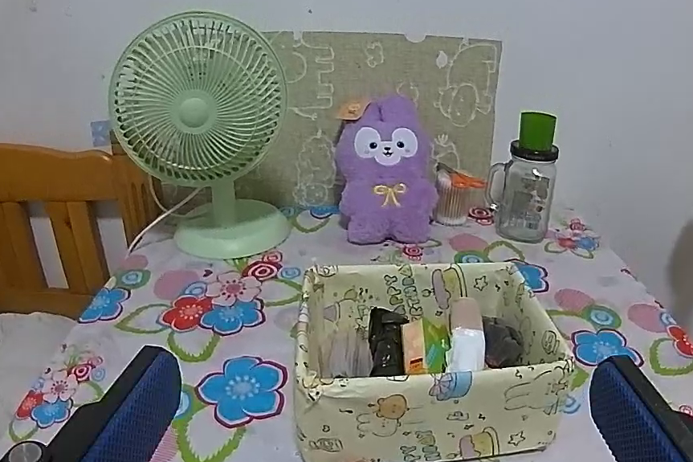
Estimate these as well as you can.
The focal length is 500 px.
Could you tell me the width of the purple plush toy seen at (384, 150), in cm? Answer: 12.2 centimetres
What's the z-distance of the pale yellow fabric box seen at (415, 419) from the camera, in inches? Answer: 12.4 inches
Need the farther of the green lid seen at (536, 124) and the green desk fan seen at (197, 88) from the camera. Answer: The green lid
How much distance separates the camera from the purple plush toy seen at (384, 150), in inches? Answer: 27.4 inches
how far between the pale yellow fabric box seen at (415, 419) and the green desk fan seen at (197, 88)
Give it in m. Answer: 0.411 metres
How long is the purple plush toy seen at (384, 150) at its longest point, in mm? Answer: 214 millimetres
